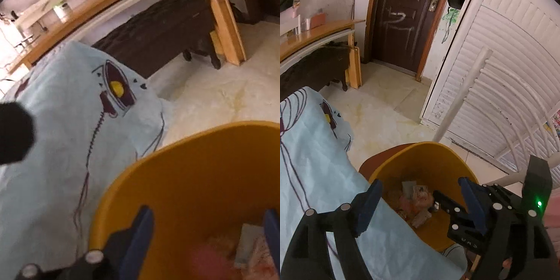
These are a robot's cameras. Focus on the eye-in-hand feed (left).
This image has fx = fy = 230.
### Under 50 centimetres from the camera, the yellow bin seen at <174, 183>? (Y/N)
Y

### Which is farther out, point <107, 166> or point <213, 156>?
point <107, 166>

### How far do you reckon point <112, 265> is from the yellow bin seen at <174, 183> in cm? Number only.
18.7

